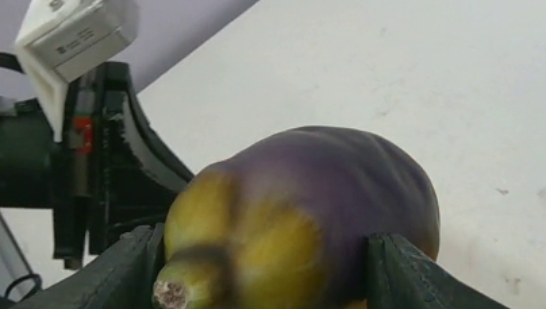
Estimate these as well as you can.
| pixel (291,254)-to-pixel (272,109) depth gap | 592 mm |
